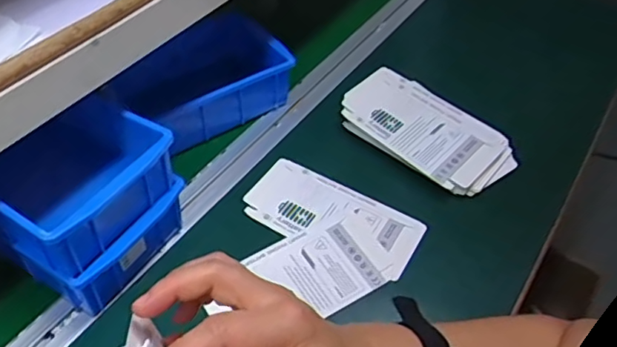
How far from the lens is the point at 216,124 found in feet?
2.083

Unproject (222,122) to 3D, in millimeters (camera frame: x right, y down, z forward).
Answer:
(-96, -57, 639)

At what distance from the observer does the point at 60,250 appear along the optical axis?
0.427m

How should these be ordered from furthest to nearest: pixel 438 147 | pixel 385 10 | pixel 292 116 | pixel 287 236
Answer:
1. pixel 385 10
2. pixel 292 116
3. pixel 438 147
4. pixel 287 236

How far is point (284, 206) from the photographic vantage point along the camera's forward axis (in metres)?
0.574

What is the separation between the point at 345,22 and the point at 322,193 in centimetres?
56.3

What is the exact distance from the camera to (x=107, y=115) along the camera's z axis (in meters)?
0.497

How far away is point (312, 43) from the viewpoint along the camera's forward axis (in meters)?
1.124

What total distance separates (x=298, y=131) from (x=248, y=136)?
0.058m

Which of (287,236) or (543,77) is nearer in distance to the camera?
(287,236)

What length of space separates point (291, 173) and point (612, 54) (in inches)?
26.06

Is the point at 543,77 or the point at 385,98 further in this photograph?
the point at 543,77

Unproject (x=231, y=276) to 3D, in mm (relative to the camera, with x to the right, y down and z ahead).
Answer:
(-44, 58, 322)

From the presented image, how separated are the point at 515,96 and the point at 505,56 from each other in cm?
8.7

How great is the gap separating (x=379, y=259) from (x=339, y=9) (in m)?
0.610

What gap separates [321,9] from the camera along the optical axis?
1.029 m

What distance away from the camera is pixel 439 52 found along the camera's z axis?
3.261ft

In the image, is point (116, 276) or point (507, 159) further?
point (507, 159)

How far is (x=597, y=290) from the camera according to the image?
1.006 meters

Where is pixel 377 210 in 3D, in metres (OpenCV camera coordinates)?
(0.069, 0.038, 0.576)

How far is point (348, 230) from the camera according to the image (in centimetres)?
55.4

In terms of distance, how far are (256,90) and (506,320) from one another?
361mm

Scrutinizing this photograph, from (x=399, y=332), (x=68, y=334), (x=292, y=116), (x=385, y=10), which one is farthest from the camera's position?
(x=385, y=10)
